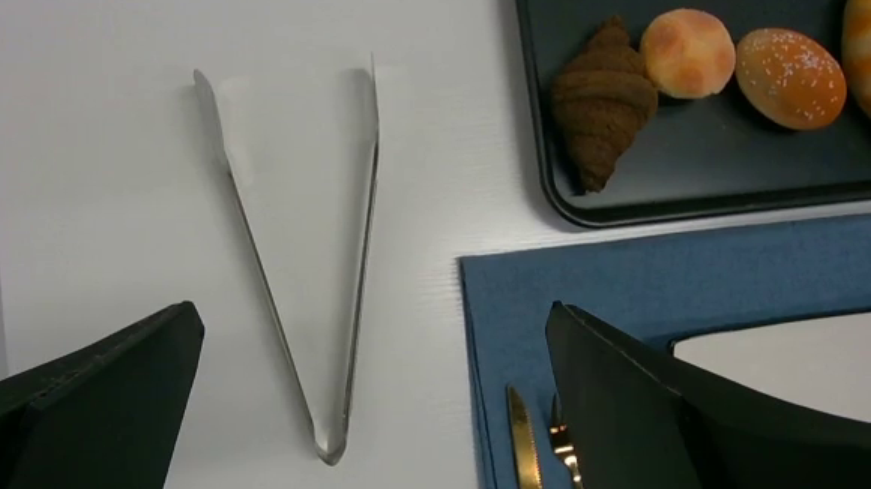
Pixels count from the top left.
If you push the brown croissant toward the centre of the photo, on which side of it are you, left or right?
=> Right
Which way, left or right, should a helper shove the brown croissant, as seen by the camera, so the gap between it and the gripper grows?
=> Right
